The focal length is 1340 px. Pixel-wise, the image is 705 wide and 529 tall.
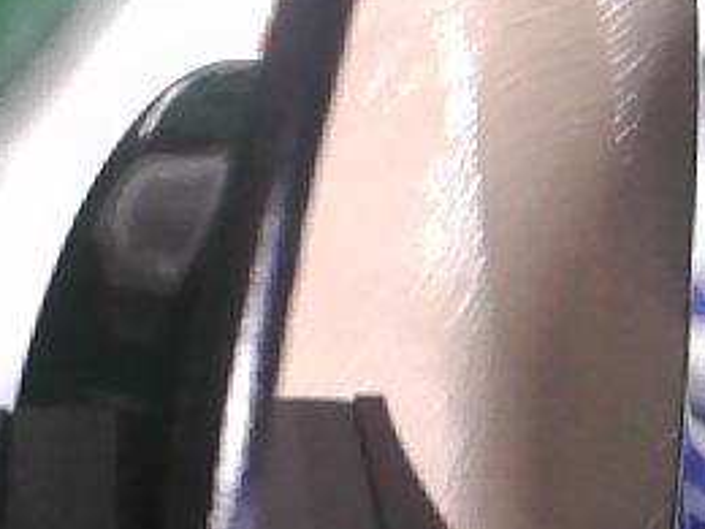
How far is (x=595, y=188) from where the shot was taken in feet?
0.811

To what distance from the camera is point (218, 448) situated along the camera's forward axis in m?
0.085

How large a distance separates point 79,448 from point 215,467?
0.014 meters

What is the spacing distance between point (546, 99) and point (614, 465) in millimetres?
72

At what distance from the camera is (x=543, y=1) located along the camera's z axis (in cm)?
22.1

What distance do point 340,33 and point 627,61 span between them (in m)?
0.156

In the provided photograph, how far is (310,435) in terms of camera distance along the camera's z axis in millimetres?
97

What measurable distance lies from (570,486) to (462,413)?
0.038 meters

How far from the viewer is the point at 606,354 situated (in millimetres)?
256

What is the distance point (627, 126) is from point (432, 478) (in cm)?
7.9

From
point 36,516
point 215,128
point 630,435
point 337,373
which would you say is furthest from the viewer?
point 630,435

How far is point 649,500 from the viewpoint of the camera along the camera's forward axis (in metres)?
0.269

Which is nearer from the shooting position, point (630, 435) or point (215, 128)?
point (215, 128)

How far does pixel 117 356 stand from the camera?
0.099 m

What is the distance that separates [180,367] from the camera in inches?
3.56

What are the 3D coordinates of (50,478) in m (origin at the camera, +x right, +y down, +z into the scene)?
(-0.021, 0.015, 0.092)

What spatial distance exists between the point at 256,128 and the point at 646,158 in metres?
0.172

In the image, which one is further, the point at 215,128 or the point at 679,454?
the point at 679,454

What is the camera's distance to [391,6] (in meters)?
0.176

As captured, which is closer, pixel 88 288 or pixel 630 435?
pixel 88 288

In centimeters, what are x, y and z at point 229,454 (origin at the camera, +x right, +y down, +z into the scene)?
(-0.8, 1.2, 8.5)

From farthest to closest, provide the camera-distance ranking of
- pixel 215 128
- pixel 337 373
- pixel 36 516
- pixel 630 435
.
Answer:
pixel 630 435, pixel 337 373, pixel 215 128, pixel 36 516

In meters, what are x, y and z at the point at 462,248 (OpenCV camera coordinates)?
(0.017, -0.003, 0.218)
